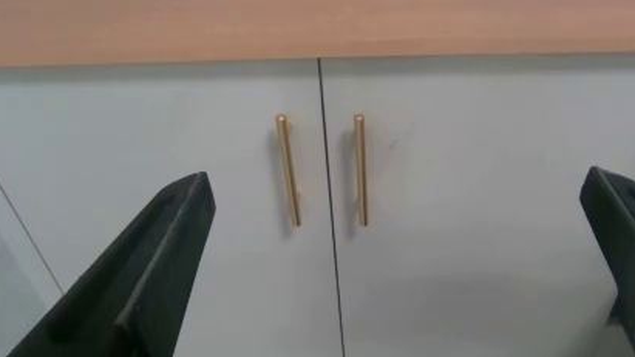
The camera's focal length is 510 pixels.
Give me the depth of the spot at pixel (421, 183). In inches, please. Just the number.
22.9

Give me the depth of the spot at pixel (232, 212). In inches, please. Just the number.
24.8

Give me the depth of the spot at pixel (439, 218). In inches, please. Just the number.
24.1

